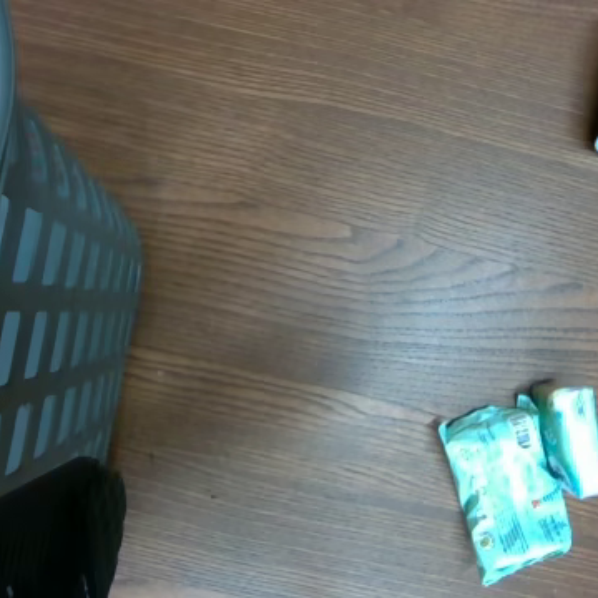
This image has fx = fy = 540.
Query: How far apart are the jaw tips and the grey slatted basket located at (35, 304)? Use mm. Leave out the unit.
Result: 169
